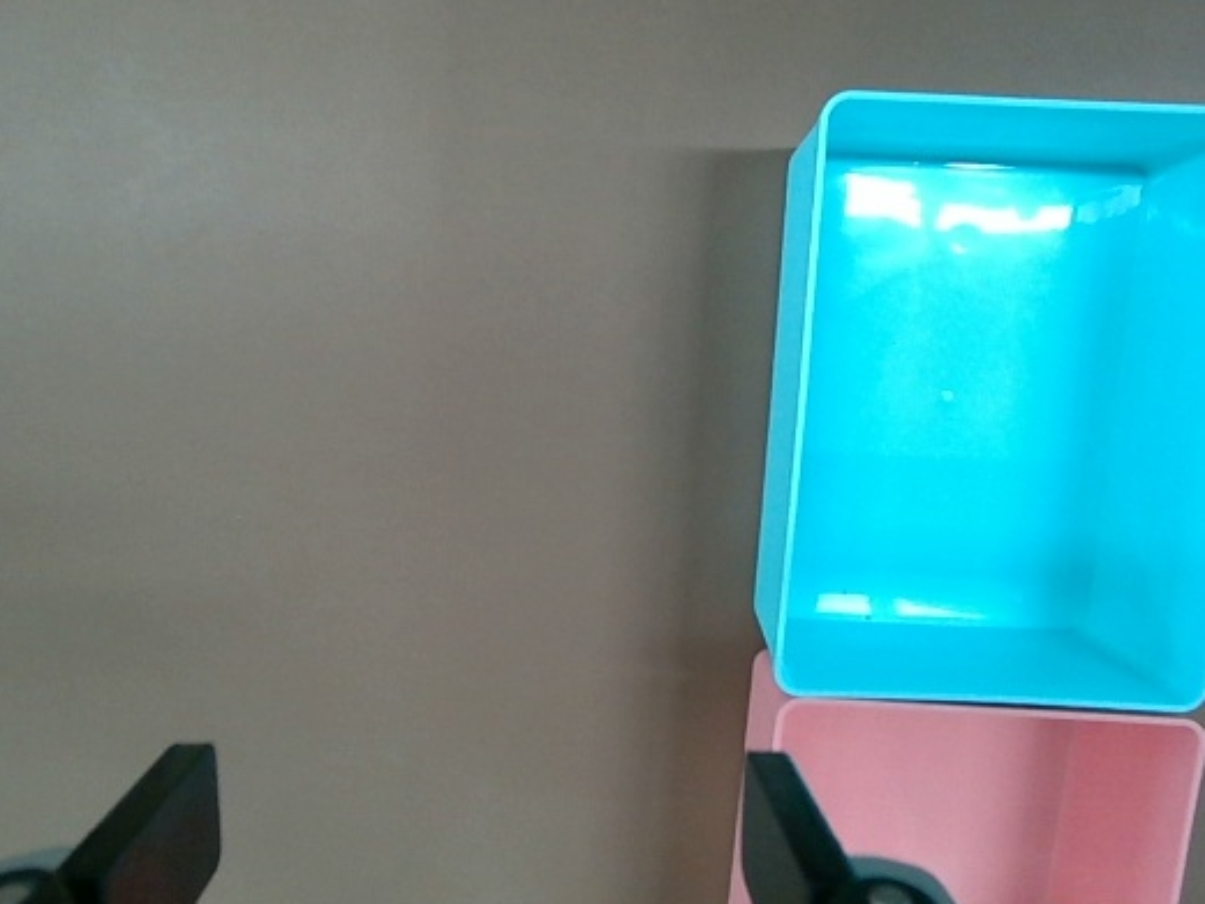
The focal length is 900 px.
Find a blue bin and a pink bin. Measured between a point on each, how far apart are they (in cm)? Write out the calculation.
Blue bin: at (1028, 290), depth ≈ 55.9 cm
Pink bin: at (1037, 812), depth ≈ 60.6 cm
Difference across the image ≈ 35.1 cm
Depth difference = 60.6 − 55.9 = 4.7 cm
Straight-line distance = √(difference across the image² + depth difference²) = √(35.1² + 4.7²) = 35.4 cm
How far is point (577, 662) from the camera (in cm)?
59.8
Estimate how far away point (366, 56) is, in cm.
54.5
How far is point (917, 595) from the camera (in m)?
0.59
